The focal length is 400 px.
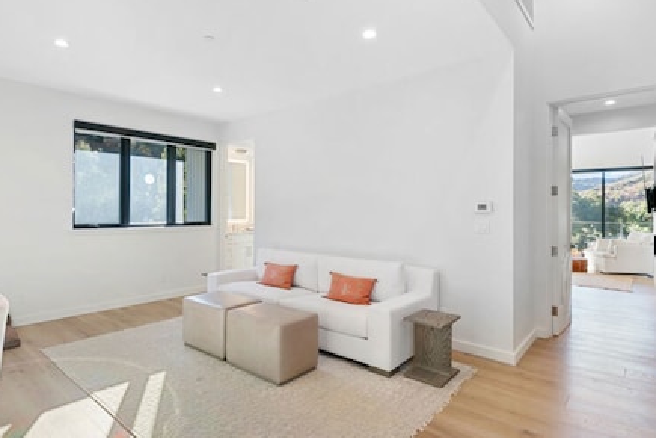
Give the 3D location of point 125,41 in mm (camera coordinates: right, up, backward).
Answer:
(-1638, 1433, -3017)

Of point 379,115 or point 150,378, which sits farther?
point 379,115

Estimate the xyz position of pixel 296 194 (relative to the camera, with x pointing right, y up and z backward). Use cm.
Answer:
(-42, 32, -503)

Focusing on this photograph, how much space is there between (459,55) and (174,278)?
174 inches

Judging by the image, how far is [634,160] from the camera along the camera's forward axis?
29.2 feet

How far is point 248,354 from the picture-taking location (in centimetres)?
306

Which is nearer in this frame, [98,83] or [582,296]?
[98,83]

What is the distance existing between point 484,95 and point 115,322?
4.32 metres

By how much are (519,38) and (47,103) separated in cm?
476

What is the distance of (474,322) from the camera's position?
3735mm

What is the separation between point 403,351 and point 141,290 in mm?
3501

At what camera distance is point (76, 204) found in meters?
4.47

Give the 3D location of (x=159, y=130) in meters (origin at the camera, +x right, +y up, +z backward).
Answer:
(-2.32, 1.21, -5.19)

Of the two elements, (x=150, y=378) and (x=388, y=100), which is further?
(x=388, y=100)

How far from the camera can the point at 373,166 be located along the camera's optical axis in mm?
4317

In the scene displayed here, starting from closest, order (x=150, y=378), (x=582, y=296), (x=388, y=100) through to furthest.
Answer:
(x=150, y=378) → (x=388, y=100) → (x=582, y=296)

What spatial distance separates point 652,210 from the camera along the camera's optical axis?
6431 mm

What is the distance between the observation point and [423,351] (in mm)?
3318

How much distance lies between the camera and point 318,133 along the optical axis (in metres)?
4.77

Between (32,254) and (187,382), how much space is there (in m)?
2.62

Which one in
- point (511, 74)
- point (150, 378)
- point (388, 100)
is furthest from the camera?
point (388, 100)

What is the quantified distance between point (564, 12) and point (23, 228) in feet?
19.3

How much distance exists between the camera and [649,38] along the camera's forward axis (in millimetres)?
3750
